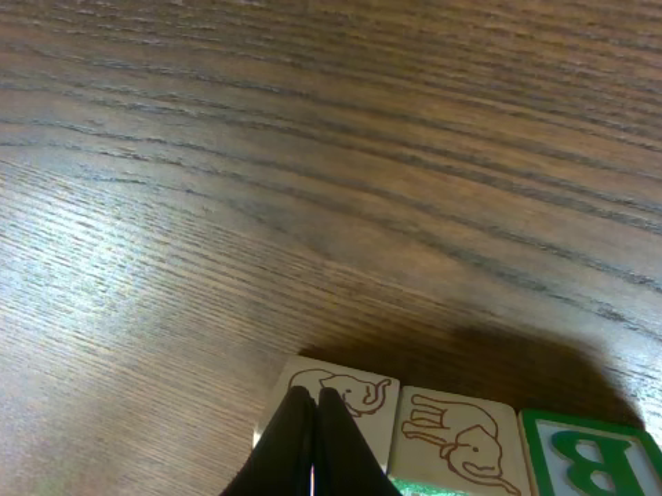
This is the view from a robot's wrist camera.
As viewed by the camera, the gripper fingers sit, relative to the green-bordered cube at (595,459), on the left.
To place the elephant-topped block at (457,449) at the green-bordered cube at (595,459), the robot would have to move it horizontally to the right in the image.
